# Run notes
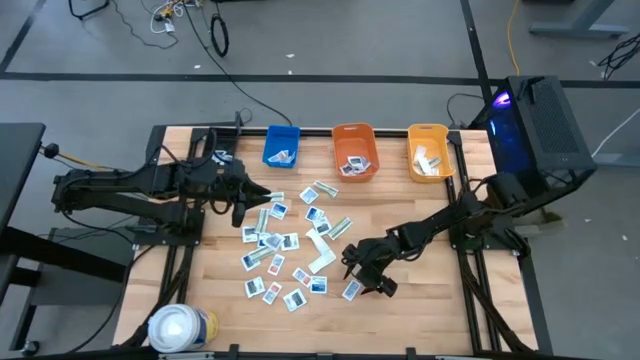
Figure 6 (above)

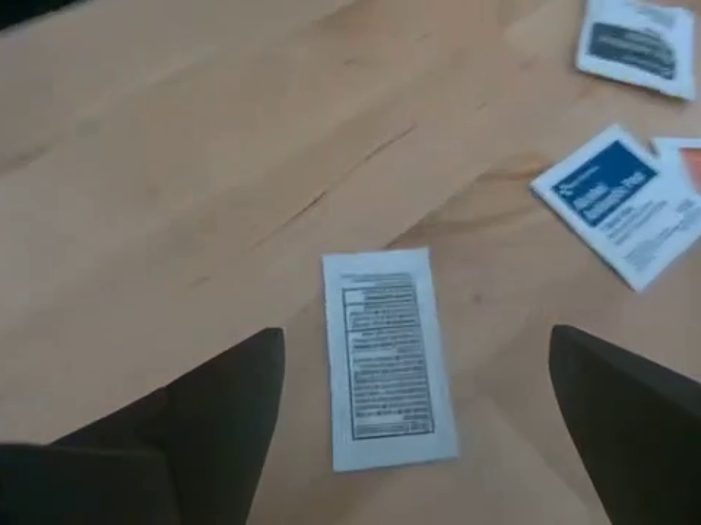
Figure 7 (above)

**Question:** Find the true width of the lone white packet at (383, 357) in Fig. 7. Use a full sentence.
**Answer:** The lone white packet at (383, 357) in Fig. 7 is roughly 0.032 m across.

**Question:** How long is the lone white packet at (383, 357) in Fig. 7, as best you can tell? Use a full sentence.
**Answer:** At its longest, the lone white packet at (383, 357) in Fig. 7 measures roughly 0.061 m.

